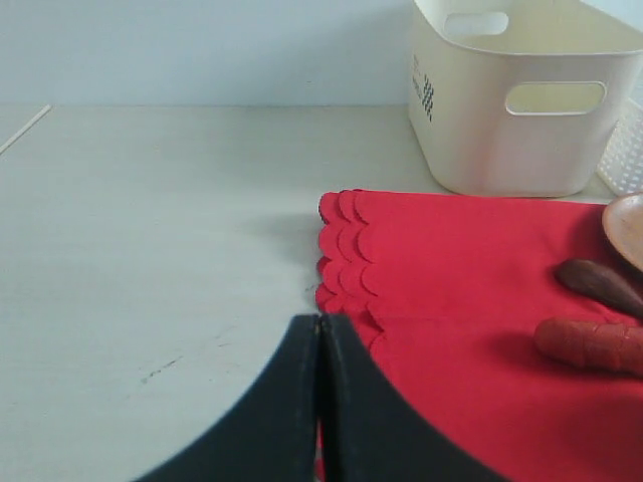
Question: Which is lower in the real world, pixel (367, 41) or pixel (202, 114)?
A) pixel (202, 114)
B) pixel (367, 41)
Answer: A)

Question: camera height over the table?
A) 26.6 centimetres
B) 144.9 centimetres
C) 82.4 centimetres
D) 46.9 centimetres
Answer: A)

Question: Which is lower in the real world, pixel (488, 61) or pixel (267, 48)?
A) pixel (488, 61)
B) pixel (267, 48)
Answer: B)

